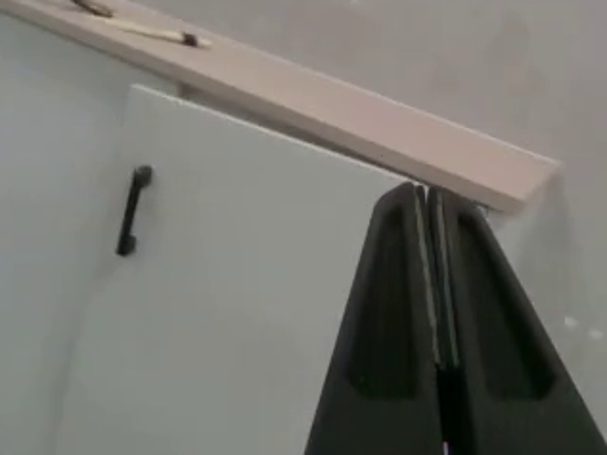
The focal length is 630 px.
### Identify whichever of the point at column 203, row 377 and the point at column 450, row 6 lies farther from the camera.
point at column 450, row 6

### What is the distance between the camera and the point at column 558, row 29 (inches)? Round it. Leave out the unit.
44

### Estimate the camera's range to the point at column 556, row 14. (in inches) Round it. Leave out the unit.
44

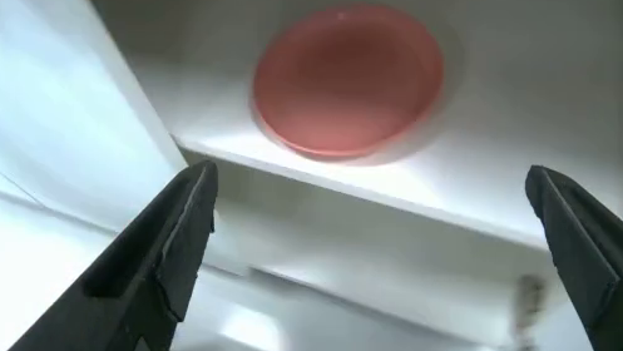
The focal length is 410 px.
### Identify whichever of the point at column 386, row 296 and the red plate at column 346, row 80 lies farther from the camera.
point at column 386, row 296

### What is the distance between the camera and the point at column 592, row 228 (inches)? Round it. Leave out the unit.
4

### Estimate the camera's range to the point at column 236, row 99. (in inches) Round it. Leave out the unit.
16

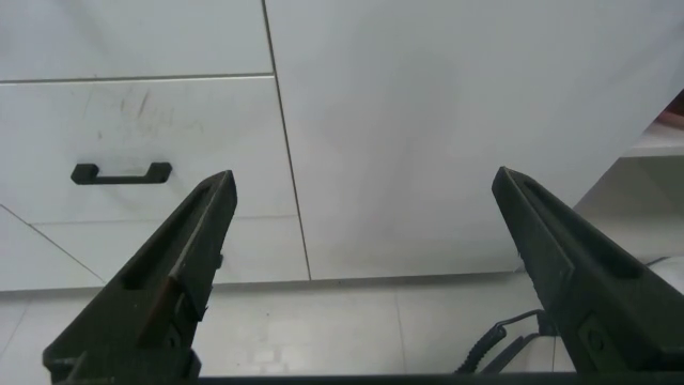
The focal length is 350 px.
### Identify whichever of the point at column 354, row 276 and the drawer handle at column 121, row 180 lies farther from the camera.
point at column 354, row 276

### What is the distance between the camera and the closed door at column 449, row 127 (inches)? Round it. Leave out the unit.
14

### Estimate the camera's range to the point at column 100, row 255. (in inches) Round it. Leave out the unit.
21

